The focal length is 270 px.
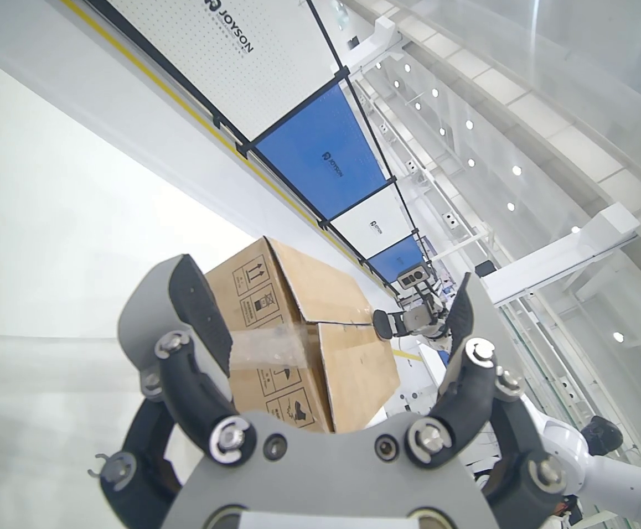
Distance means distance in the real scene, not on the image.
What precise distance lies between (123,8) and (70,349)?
226.7 centimetres

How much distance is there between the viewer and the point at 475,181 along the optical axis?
20.972 feet

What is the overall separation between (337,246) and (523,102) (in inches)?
175.11

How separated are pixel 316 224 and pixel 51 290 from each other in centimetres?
326.3

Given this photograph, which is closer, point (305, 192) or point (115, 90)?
point (115, 90)

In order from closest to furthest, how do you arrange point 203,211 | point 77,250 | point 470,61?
point 77,250
point 203,211
point 470,61

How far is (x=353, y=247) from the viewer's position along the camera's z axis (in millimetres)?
4222

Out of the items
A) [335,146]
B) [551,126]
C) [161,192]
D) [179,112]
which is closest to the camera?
[161,192]

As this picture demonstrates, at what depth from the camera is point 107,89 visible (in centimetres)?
133.7

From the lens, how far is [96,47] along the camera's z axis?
1.38 meters

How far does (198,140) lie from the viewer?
6.289 feet

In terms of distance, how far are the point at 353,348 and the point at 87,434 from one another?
0.28m

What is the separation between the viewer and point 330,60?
6.590 ft

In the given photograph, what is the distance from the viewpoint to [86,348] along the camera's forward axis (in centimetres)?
25.0

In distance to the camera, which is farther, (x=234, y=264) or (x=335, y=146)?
(x=335, y=146)

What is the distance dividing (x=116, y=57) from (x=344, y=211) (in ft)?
8.48

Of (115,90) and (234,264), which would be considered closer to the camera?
(234,264)

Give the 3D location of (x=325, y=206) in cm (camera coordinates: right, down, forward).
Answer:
(6.5, -73.7, 332.8)

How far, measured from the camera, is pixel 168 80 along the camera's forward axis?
1897 mm

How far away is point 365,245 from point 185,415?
4295mm

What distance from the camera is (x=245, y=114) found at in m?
2.20

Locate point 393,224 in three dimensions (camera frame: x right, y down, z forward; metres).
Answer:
(1.133, -0.611, 4.030)

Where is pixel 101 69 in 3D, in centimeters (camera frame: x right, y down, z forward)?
(-118.3, -104.2, 134.8)
